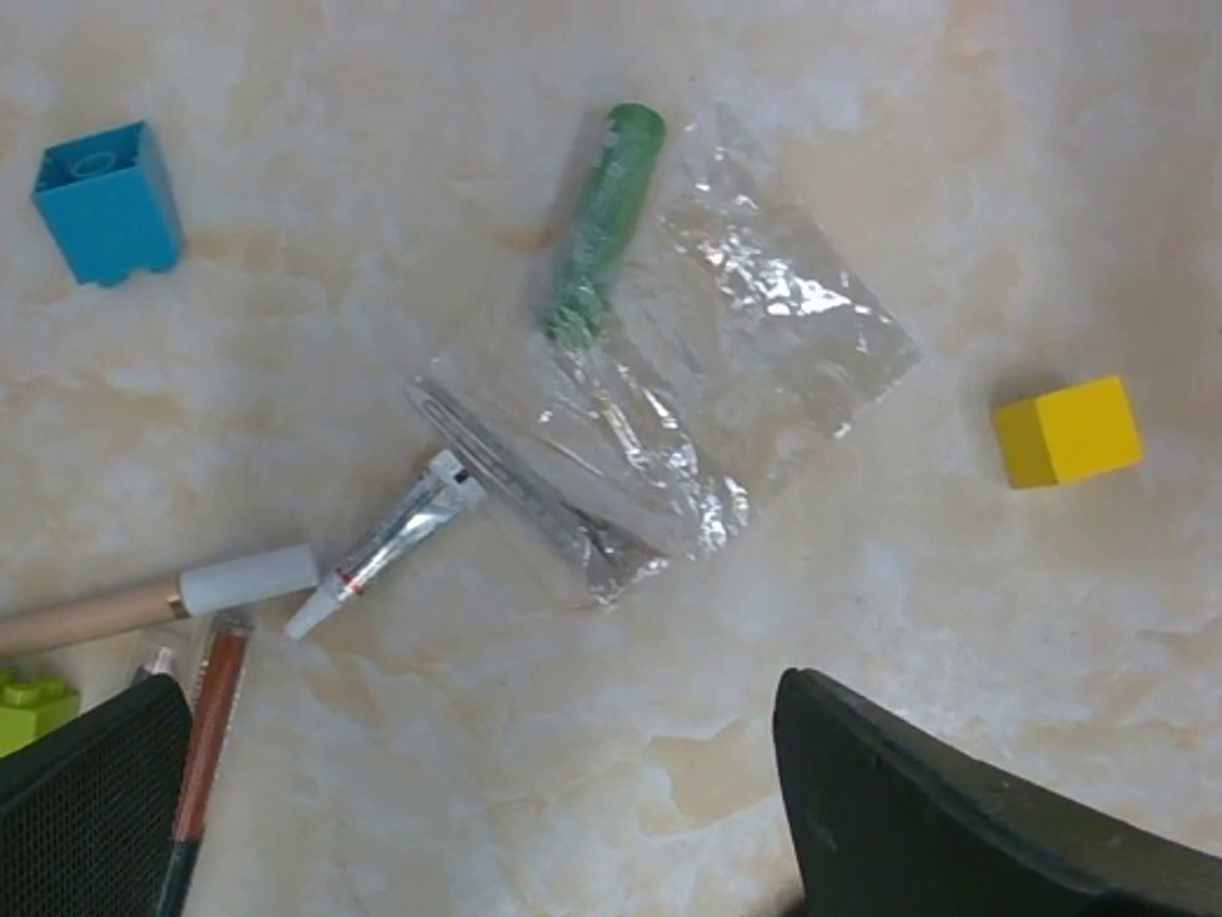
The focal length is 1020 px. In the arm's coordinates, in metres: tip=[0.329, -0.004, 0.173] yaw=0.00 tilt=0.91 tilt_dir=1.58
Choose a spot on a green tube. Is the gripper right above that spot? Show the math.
Green tube: at (633, 139)
Spot straight below the gripper: (483, 648)
Error right in the image ~ 0.042 m
Error up in the image ~ 0.144 m
Image right, in the arm's axes = (cos(yaw), sin(yaw)) = (cos(0.00), sin(0.00)) = (1.000, 0.000)
Image up, in the arm's axes = (-sin(yaw), cos(yaw)) = (0.000, 1.000)
Move = error right * image right + error up * image up = 0.042 * (1.000, 0.000) + 0.144 * (0.000, 1.000) = (0.042, 0.144) m
Target = tip + move = (0.329, -0.004) + (0.042, 0.144) = (0.371, 0.140) m
Length of the move = sqrt(0.042**2 + 0.144**2) = 0.150 m
Lined up (within 0.02 m)? 0.150 >= 0.02, so no
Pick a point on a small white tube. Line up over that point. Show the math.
Small white tube: at (445, 492)
Spot straight below the gripper: (483, 648)
Error right in the image ~ -0.011 m
Error up in the image ~ 0.045 m
Image right, in the arm's axes = (cos(yaw), sin(yaw)) = (cos(0.00), sin(0.00)) = (1.000, 0.000)
Image up, in the arm's axes = (-sin(yaw), cos(yaw)) = (0.000, 1.000)
Move = error right * image right + error up * image up = -0.011 * (1.000, 0.000) + 0.045 * (0.000, 1.000) = (-0.011, 0.045) m
Target = tip + move = (0.329, -0.004) + (-0.011, 0.045) = (0.318, 0.041) m
Length of the move = sqrt((-0.011)**2 + 0.045**2) = 0.046 m
Already lined up (within 0.02 m)? 0.046 >= 0.02, so no
